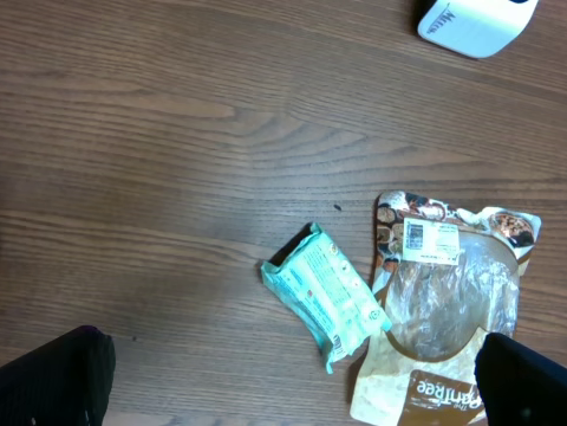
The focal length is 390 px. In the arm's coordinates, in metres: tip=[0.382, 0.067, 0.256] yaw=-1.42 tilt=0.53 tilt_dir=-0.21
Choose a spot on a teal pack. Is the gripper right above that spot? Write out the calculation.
Teal pack: pixel (318, 284)
Where the gripper would land: (233, 260)
Offset right in the picture ~ 0.073 m
Offset up in the picture ~ -0.019 m
Picture right, in the arm's axes = (cos(yaw), sin(yaw)) = (cos(-1.42), sin(-1.42)) = (0.150, -0.989)
Picture up, in the arm's axes = (-sin(yaw), cos(yaw)) = (0.989, 0.150)
Move = offset right * picture right + offset up * picture up = 0.073 * (0.150, -0.989) + (-0.019) * (0.989, 0.150) = (-0.008, -0.075) m
New position = tip + move = (0.382, 0.067) + (-0.008, -0.075) = (0.374, -0.008) m
Length of the move = sqrt((-0.008)**2 + (-0.075)**2) = 0.075 m
Lined up (within 0.02 m)? 0.075 >= 0.02, so no
